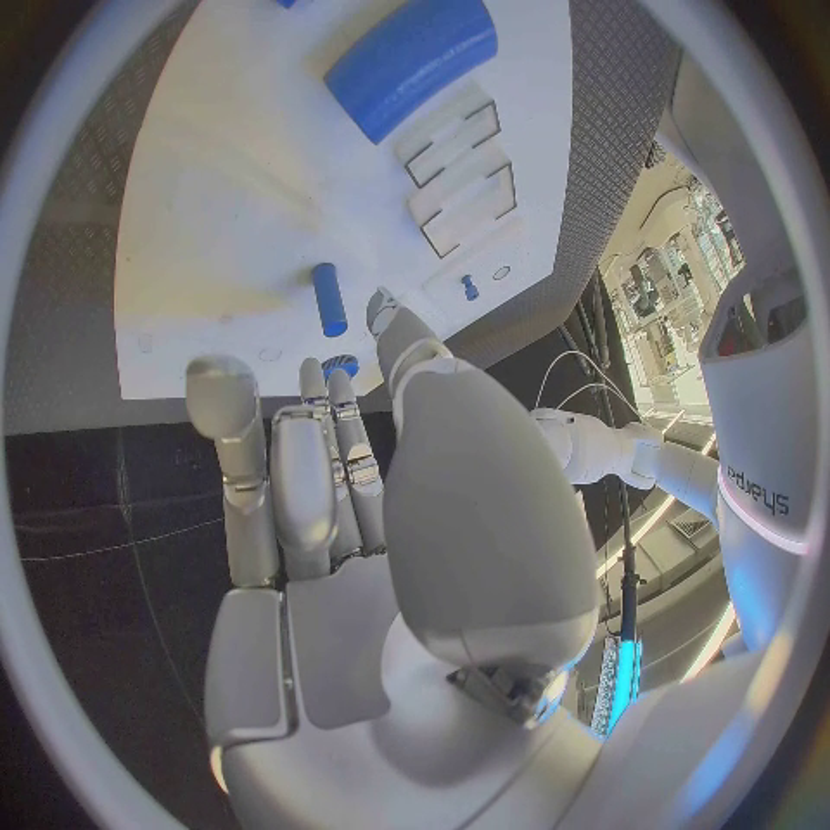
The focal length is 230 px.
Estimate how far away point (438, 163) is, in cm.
9.8
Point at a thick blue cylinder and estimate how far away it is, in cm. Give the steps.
Position in the image: (332, 315)
Edges: (321, 263), (337, 336)
Apparent size = sqrt((337 - 321)^2 + (336 - 263)^2) = 75 px
Real size: about 4.3 cm
Distance = focal length * real size / apparent size = 230 * 4.3 / 75 = 13.2 cm
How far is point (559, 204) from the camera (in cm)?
16.1
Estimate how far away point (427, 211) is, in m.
0.122
